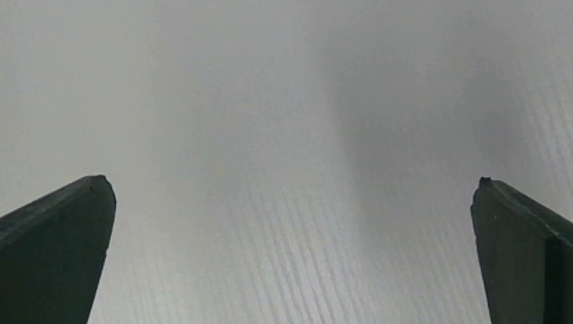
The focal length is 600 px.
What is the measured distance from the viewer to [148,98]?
273 mm

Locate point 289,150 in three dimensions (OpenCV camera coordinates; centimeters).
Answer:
(0.2, -0.5, 25.0)

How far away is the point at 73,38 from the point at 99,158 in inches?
2.37

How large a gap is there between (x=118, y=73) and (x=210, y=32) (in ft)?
0.16

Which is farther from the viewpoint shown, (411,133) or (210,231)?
(210,231)

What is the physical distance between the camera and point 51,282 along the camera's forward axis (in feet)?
0.39

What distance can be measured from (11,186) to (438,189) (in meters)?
0.20

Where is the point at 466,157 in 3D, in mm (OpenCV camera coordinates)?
(69, -2, 226)

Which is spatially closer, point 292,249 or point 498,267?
point 498,267

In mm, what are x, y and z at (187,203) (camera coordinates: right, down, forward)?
(-43, 18, 266)

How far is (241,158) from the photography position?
258 mm

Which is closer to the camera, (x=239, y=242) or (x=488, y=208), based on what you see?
(x=488, y=208)

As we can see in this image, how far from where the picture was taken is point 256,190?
0.26m

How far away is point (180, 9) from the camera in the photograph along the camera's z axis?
0.880 ft

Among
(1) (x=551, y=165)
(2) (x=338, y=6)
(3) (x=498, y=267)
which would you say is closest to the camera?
(3) (x=498, y=267)

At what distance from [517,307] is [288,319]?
0.15 metres

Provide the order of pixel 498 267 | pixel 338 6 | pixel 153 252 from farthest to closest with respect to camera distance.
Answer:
pixel 153 252 > pixel 338 6 > pixel 498 267

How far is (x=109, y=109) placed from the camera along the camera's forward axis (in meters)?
0.28

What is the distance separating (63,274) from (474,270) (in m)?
0.15

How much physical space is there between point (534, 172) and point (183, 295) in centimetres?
15.4

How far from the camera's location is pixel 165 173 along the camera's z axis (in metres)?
0.27

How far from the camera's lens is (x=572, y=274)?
0.09 metres

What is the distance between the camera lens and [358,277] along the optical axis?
240 mm
